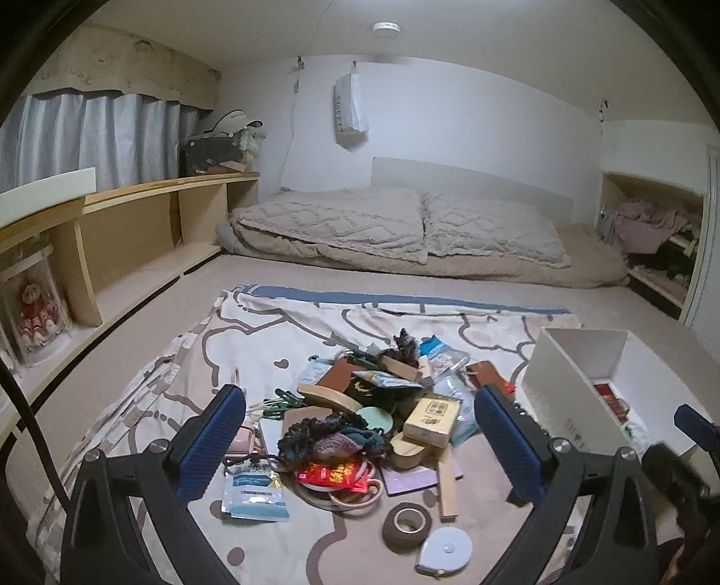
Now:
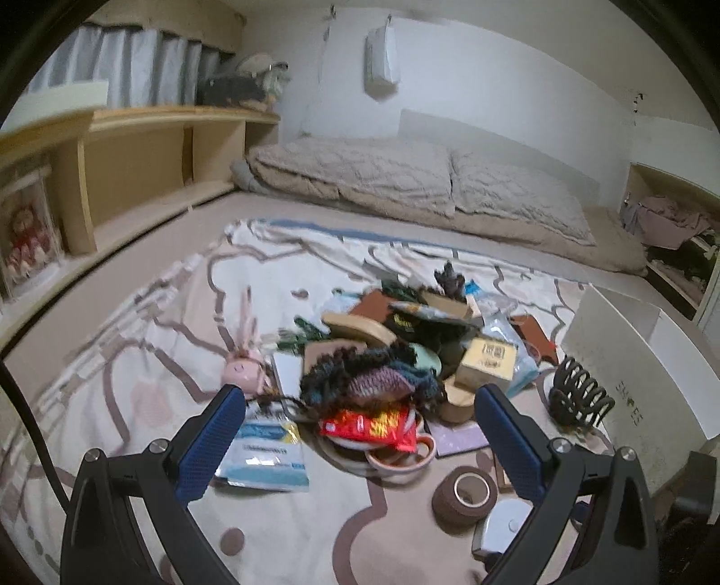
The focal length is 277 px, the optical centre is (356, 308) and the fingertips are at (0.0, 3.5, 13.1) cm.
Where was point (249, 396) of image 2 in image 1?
[242, 454]
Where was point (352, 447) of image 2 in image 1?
[318, 489]
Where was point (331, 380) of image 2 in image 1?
[300, 442]
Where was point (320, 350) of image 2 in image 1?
[294, 418]
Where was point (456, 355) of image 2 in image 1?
[409, 410]
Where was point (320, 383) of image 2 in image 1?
[292, 445]
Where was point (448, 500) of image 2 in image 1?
[390, 528]
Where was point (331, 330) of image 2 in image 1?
[305, 398]
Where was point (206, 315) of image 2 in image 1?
[205, 389]
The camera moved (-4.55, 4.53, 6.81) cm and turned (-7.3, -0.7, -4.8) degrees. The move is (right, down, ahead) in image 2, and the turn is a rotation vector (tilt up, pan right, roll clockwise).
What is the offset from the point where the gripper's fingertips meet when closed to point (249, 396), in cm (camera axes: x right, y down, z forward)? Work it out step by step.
Same point in image 1: (242, 454)
Lens distortion: too large to triangulate
Depth ≈ 20.8 cm
Right of the camera ≈ -8.9 cm
Down from the camera ≈ 7.3 cm
From the fingertips = (right, down, depth) - fingertips = (-8.9, 7.3, 20.8) - (0.0, 3.5, 13.1) = (-8.9, 3.8, 7.7) cm
Would closing now pinch that exact spot? no
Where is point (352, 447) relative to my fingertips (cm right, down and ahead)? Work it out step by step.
Same point in image 1: (318, 489)
Lens distortion: too large to triangulate
Depth ≈ 18.2 cm
Right of the camera ≈ -0.3 cm
Down from the camera ≈ 10.0 cm
From the fingertips = (right, down, depth) - fingertips = (-0.3, 10.0, 18.2) - (0.0, 3.5, 13.1) = (-0.3, 6.5, 5.1) cm
Would closing now pinch that exact spot? no
